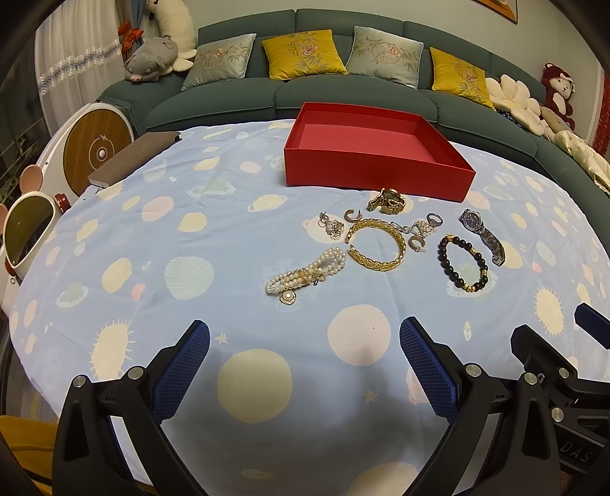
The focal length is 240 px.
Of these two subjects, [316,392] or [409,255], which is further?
[409,255]

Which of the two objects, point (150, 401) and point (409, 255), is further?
point (409, 255)

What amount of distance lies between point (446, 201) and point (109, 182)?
0.559m

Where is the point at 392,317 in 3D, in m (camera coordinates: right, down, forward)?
(0.066, 0.047, 0.169)

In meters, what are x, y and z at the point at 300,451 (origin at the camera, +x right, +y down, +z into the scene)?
(-0.003, 0.120, 0.109)

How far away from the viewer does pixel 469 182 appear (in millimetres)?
238

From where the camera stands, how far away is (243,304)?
17.9cm

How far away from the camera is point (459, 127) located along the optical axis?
2.506ft

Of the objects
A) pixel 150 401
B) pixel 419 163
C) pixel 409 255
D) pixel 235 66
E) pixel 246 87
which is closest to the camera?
pixel 150 401

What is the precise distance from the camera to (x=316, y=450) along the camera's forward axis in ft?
0.359

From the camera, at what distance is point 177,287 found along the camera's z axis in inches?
7.36

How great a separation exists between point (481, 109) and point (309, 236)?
4.249 feet

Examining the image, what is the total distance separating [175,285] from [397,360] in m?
0.192

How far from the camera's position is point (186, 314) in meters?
0.171

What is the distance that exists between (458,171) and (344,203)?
0.151 metres

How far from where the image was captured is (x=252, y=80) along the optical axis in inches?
36.28

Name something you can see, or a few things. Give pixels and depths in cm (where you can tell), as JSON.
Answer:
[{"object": "gold watch", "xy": [387, 200], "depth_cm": 24.7}, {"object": "pearl bracelet", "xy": [305, 275]}, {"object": "gold bangle", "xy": [378, 244]}, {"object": "dark bead bracelet", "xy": [462, 263]}, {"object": "silver watch", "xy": [483, 235], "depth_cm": 22.3}, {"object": "empty red box", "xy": [376, 170], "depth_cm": 25.1}]

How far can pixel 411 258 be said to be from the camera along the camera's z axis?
0.207m
